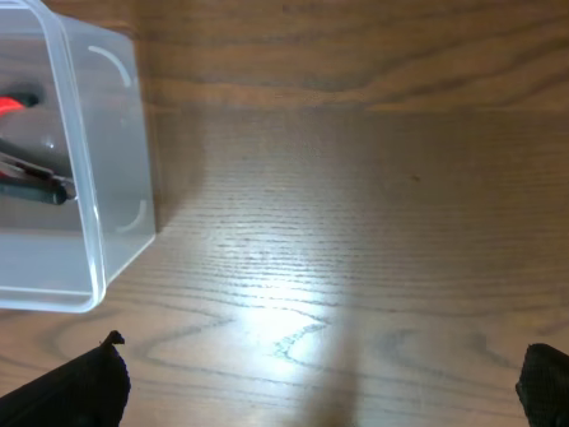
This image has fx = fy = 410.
- L/R offset from the jaws to the container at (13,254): left by 25.0 centimetres
- the container along-axis offset from fingertips: 21.9 centimetres
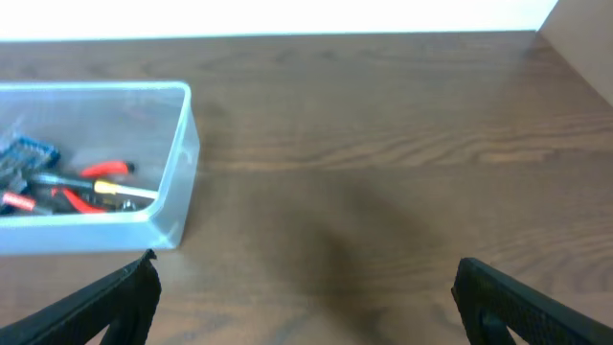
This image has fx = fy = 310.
- L/R offset from the jaws to the screwdriver at (45,177): left by 31.7 centimetres
- the container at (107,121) along-axis offset from fingertips: 32.5 centimetres
